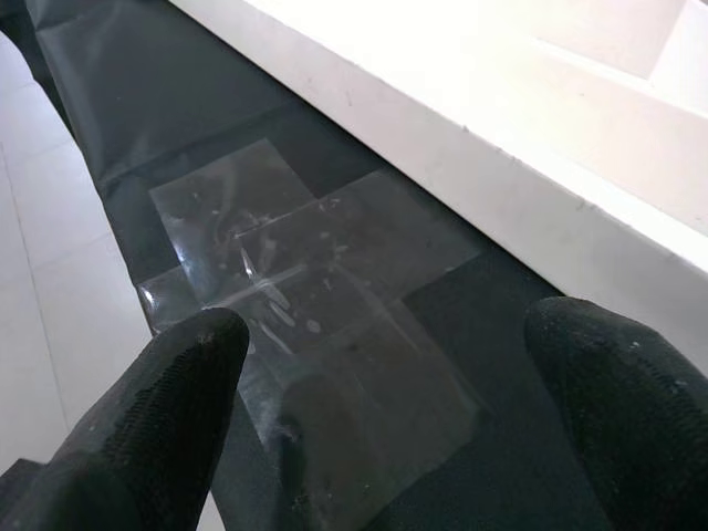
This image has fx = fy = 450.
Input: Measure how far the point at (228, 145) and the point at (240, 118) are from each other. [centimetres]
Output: Approx. 2.3 centimetres
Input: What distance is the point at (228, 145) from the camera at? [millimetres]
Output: Approx. 234 millimetres
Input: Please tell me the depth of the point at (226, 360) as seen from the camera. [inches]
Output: Approx. 3.4 inches
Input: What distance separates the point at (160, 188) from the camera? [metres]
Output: Approx. 0.220 metres
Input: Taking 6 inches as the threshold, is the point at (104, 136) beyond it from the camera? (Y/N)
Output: Y
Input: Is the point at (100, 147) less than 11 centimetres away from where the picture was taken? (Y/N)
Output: N
